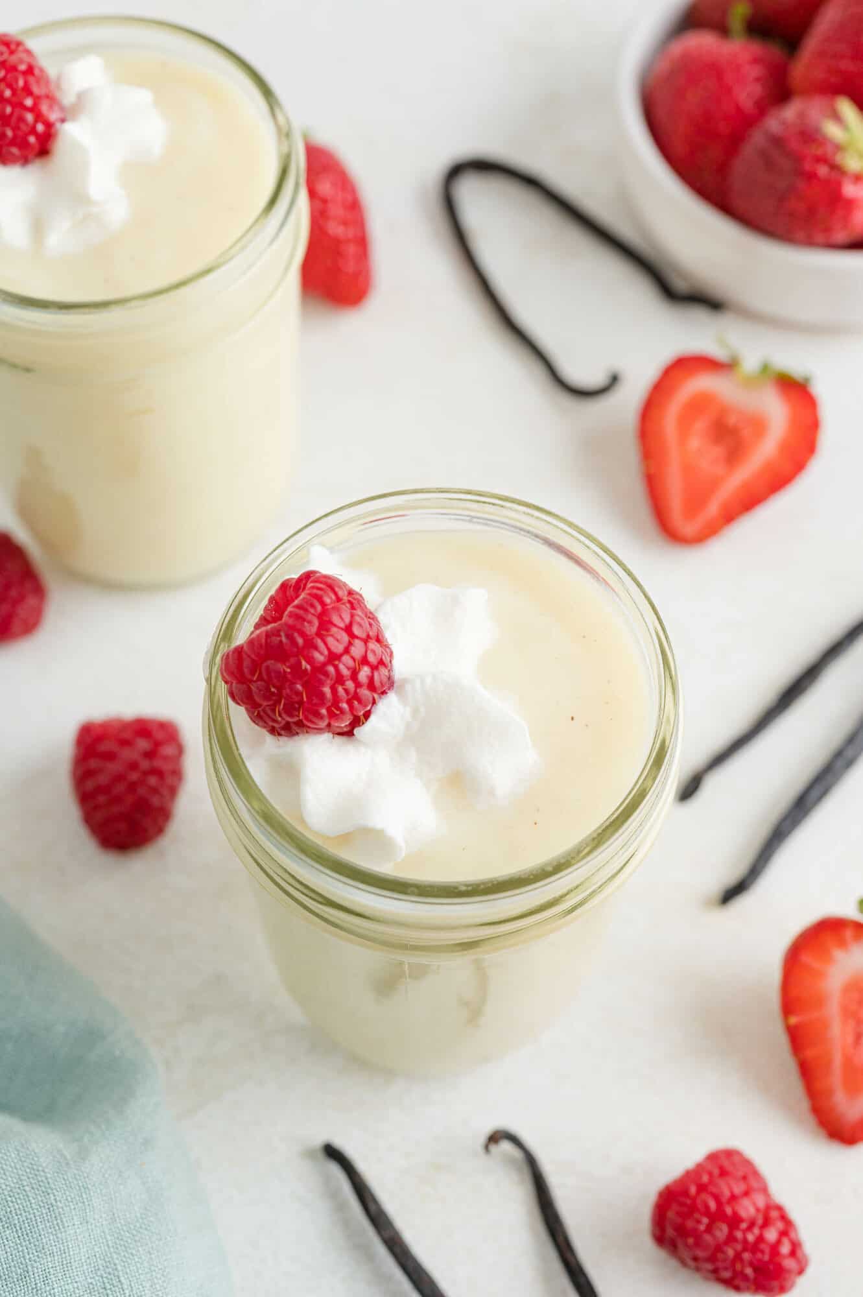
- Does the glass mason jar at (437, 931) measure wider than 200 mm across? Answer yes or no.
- No.
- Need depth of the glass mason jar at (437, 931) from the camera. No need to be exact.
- ~349 mm.
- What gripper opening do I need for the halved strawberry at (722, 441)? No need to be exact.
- ~41 mm.
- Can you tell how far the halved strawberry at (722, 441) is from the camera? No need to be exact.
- ~493 mm.
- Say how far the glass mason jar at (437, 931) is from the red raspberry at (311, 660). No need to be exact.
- ~48 mm.
